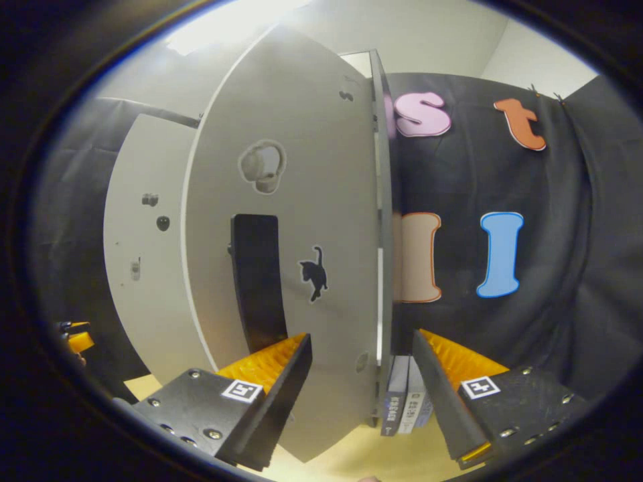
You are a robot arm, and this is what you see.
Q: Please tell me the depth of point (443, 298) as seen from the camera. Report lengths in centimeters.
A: Around 59.6 centimeters.
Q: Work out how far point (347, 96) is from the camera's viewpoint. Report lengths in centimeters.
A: Around 23.9 centimeters.
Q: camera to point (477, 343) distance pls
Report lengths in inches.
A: Around 21.6 inches.
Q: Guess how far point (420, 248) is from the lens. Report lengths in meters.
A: Around 0.616 meters.
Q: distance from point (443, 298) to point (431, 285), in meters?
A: Around 0.072 meters.
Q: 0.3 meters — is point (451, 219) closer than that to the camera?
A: No.
